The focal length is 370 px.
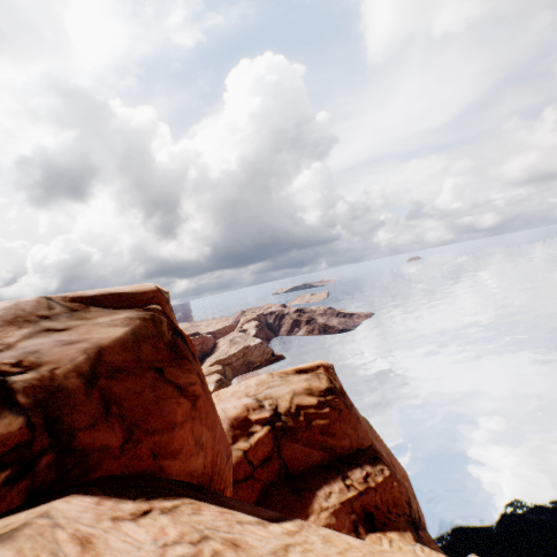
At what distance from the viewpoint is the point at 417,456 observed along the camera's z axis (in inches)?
1850

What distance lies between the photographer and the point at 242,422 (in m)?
21.0

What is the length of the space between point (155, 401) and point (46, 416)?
234 centimetres

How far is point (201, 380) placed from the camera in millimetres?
9786

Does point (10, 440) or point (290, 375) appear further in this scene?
point (290, 375)

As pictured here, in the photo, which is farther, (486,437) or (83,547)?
(486,437)

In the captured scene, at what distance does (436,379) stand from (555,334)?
3206cm

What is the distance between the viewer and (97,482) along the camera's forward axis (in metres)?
5.88

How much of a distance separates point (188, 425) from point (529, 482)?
45457mm

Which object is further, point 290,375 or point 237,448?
point 290,375

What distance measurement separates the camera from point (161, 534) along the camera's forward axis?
5076 mm

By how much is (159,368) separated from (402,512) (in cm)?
1850

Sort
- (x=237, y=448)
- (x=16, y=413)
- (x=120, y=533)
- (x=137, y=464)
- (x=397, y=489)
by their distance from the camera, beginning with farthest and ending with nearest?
1. (x=397, y=489)
2. (x=237, y=448)
3. (x=137, y=464)
4. (x=16, y=413)
5. (x=120, y=533)

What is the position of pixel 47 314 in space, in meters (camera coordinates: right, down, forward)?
(-5.76, 0.95, 8.67)

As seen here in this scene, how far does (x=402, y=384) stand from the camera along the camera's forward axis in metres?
70.5

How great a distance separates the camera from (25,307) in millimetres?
8588

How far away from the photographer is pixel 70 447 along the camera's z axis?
5.82 meters

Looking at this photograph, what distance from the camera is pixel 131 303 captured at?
10.4 m

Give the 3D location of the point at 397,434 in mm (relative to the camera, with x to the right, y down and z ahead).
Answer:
(16858, 22831, 53020)

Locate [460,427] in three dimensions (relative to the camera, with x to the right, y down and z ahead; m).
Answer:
(25.07, 21.14, 52.04)

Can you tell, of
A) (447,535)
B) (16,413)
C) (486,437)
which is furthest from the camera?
(486,437)

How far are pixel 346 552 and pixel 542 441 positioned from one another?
51.8 meters

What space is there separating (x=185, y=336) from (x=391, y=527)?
1625 cm
